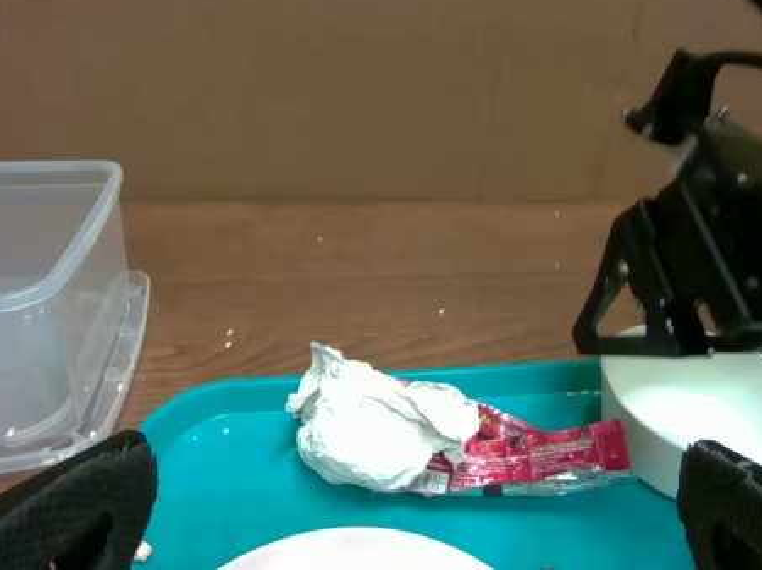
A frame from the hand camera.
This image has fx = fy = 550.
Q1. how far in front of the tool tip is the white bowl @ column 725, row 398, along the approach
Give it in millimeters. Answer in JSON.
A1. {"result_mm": 188}

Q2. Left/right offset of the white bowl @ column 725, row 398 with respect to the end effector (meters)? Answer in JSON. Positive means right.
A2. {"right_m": 0.182}

